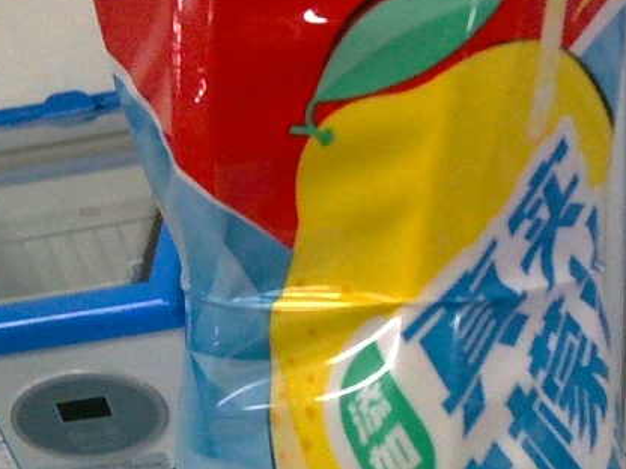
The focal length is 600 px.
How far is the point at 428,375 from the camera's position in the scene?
6.0 centimetres

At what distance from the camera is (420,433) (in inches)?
2.35

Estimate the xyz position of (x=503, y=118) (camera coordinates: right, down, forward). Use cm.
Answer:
(2.0, -1.2, 6.2)

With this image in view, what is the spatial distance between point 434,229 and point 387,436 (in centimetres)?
2.2

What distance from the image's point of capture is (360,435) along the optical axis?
0.197 feet

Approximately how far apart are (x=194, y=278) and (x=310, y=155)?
1.9 centimetres

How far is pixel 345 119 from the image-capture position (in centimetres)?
6.1

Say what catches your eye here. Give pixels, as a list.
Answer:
- drink bottle (387,257)

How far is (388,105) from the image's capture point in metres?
0.061

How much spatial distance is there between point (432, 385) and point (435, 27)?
0.118ft

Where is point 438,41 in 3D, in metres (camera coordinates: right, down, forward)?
(0.013, -0.019, 0.060)

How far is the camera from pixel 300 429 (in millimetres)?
61

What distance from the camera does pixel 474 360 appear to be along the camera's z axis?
6.1 centimetres

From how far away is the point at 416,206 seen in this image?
0.201 ft

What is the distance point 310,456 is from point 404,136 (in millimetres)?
34
